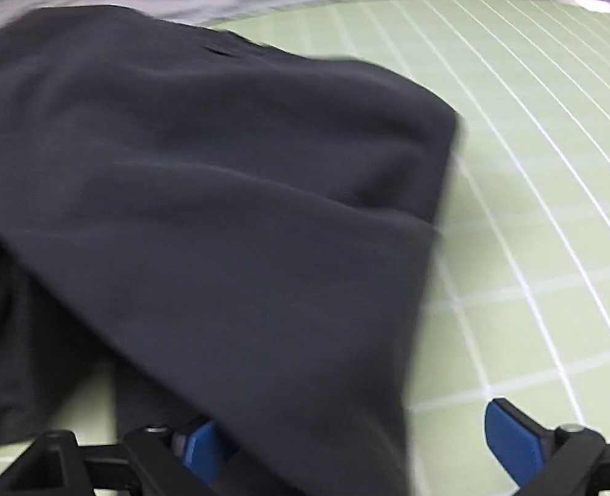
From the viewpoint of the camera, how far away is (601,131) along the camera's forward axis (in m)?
0.306

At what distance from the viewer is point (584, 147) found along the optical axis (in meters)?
0.294

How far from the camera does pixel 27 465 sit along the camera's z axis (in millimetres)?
72

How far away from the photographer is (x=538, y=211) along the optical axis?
255 millimetres

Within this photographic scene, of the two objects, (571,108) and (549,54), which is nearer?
(571,108)

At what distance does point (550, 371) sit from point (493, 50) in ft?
1.091

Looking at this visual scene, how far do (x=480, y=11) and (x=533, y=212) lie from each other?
345 mm

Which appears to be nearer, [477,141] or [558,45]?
[477,141]

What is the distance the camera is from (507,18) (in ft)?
1.491

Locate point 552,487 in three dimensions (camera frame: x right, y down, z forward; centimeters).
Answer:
(4.0, 3.9, 5.9)

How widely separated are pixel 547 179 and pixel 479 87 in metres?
0.113

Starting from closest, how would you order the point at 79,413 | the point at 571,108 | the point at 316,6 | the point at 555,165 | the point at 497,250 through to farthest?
the point at 79,413 < the point at 497,250 < the point at 555,165 < the point at 571,108 < the point at 316,6

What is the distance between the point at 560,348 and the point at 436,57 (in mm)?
292

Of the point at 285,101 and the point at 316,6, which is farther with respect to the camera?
the point at 316,6

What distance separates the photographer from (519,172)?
27.7cm

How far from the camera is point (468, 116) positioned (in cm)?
31.7

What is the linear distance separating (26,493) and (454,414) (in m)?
0.175

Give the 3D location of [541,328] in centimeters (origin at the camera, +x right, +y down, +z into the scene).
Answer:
(11.9, 3.9, 20.6)

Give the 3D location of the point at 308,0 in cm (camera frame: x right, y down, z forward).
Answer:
(-0.6, -30.4, 50.3)

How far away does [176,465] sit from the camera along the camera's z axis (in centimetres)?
7.4

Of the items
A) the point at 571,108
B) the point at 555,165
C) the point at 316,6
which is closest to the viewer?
the point at 555,165

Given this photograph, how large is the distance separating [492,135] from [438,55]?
12.7 cm

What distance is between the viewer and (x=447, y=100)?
33.1 centimetres
